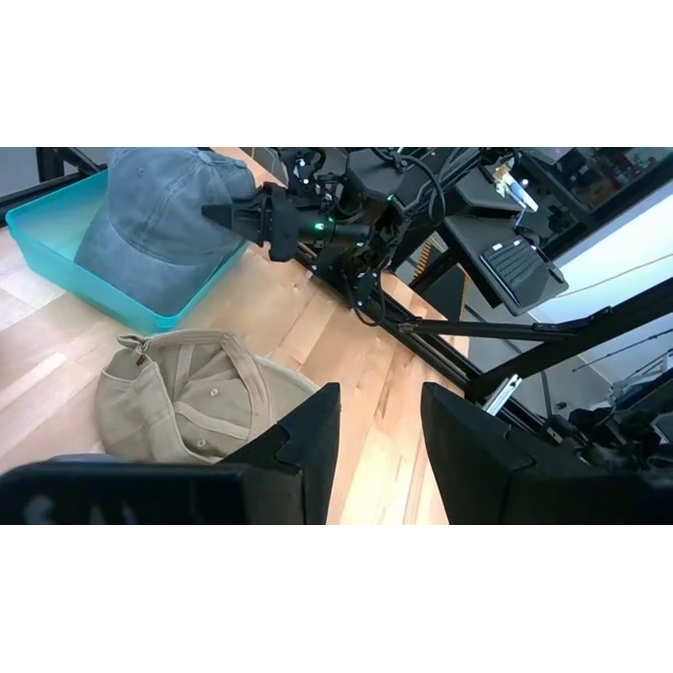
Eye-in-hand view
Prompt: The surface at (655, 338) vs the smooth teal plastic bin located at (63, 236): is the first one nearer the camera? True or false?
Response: false

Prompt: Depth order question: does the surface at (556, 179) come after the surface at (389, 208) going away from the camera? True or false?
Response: true

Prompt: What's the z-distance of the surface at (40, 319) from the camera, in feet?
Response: That's 1.2 feet.

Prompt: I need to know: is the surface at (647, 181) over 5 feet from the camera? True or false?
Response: true

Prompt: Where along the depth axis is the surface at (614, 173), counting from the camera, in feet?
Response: 9.5 feet.

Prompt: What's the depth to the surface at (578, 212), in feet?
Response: 10.1 feet, roughly.

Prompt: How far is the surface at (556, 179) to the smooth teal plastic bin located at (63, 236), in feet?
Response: My estimate is 12.9 feet.

